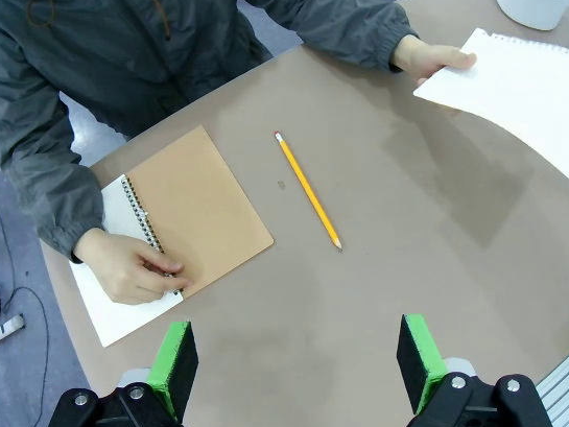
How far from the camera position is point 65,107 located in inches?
20.11

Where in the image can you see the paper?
(528, 90)

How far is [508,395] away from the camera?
0.08 m

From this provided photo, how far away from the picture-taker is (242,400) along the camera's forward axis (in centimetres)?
42.2

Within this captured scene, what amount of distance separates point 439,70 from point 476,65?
46mm

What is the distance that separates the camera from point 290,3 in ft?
1.58

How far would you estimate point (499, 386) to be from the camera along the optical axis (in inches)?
3.44

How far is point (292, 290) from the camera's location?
45.1 cm

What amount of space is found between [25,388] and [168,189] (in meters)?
1.47

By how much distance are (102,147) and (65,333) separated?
0.80 meters

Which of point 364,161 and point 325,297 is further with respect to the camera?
point 364,161

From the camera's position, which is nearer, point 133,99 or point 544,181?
point 544,181

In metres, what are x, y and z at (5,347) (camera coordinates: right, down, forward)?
(-1.272, 0.618, 1.320)

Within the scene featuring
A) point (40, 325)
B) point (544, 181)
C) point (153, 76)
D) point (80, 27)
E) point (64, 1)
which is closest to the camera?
point (64, 1)

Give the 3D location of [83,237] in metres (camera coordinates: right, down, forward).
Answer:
(-0.264, 0.032, 0.448)

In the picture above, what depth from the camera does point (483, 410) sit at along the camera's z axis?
0.278 feet

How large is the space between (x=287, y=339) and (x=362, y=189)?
209 millimetres

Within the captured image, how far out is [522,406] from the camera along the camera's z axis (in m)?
0.08
